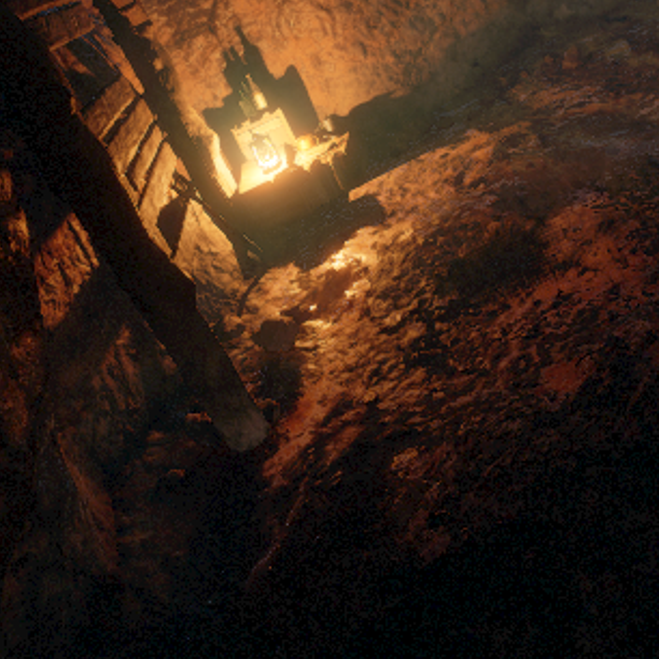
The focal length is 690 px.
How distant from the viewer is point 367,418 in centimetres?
467

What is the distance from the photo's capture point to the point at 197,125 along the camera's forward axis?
7125 mm

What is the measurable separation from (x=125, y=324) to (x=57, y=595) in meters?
2.23

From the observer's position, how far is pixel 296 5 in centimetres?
789

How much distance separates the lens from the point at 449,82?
28.4ft

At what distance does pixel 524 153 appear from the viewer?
249 inches

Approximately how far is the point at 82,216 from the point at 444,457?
97.3 inches

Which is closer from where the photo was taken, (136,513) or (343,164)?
(136,513)

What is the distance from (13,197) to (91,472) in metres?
2.10

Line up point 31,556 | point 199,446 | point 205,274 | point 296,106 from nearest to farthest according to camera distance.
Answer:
point 31,556
point 199,446
point 205,274
point 296,106

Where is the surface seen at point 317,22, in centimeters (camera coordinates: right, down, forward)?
(-13, -375, 799)

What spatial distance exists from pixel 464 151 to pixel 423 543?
4.49m

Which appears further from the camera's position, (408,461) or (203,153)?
(203,153)

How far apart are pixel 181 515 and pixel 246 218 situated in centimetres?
393

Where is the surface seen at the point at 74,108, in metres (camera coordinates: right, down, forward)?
(-1.46, -1.25, 3.71)

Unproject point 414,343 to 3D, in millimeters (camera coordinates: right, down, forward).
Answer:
(607, 81, 5133)

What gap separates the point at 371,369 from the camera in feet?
16.8

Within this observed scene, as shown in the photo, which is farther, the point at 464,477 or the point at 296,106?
the point at 296,106

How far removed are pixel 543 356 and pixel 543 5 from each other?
249 inches

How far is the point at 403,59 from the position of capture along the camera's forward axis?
8343 millimetres

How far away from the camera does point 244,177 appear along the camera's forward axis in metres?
7.70

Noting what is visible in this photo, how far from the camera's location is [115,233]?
3.99m

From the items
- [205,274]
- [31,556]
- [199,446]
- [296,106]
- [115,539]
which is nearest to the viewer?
[31,556]
